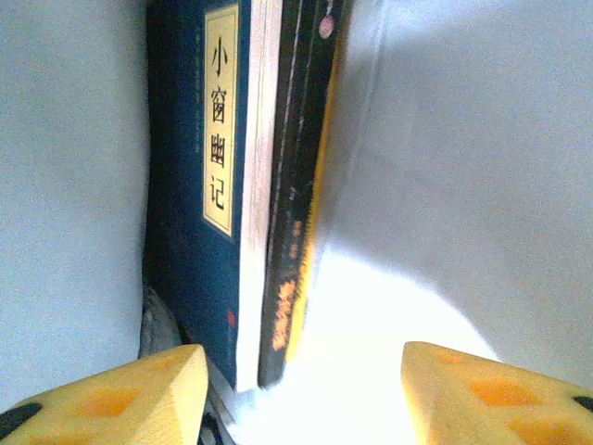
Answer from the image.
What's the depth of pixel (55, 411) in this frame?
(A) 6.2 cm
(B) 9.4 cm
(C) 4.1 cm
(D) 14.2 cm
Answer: A
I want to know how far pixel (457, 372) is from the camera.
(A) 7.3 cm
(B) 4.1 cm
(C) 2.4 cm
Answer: A
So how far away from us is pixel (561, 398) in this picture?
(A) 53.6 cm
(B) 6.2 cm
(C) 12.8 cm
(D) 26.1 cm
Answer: B
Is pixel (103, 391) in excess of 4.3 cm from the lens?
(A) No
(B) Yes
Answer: B
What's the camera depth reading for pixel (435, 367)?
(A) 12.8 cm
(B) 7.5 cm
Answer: B
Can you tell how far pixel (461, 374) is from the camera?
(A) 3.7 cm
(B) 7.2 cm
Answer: B
